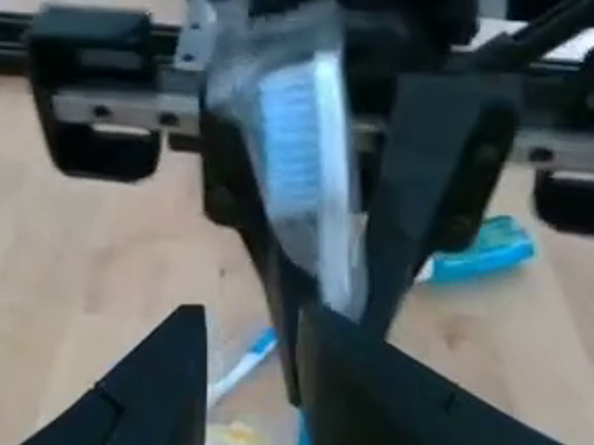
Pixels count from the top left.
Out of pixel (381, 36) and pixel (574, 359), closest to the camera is pixel (381, 36).
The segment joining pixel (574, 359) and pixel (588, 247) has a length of 97 mm.
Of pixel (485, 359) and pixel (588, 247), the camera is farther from pixel (588, 247).
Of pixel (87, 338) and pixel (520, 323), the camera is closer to pixel (87, 338).
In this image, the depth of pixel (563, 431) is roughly 351 mm.
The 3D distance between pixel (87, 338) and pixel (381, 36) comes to 241 mm.
